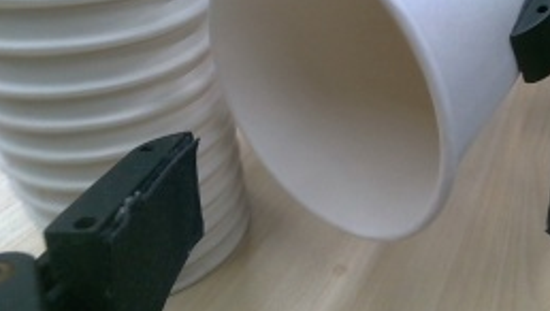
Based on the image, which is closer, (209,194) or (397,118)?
(397,118)

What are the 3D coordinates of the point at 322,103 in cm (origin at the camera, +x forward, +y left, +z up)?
(15.9, -1.7, 1.8)

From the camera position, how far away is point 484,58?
10.8 cm

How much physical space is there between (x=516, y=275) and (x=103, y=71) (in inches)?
7.00

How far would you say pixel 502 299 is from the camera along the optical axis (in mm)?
182

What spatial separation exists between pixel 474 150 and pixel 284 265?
132 mm

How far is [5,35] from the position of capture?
0.434ft

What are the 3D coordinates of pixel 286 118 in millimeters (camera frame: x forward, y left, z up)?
(158, -4, 13)

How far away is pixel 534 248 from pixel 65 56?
0.655ft

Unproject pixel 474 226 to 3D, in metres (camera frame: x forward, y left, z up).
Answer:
(0.213, -0.095, -0.034)

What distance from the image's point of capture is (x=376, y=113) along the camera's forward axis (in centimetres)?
15.8

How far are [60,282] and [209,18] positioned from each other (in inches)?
3.45

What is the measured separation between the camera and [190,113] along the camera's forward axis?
0.17m

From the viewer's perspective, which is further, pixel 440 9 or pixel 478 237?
pixel 478 237

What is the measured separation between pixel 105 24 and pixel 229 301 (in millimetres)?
118

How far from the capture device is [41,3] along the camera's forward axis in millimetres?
125

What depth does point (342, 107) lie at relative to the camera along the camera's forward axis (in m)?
0.16

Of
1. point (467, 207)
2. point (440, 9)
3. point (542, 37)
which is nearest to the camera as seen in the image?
point (440, 9)

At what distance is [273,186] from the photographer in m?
0.25

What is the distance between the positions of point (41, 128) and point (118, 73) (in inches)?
1.14

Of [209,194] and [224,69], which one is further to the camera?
[209,194]

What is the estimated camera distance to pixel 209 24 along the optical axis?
5.41 inches

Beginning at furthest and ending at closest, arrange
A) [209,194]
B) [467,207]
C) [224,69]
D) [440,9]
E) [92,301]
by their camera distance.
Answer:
[467,207], [209,194], [224,69], [440,9], [92,301]
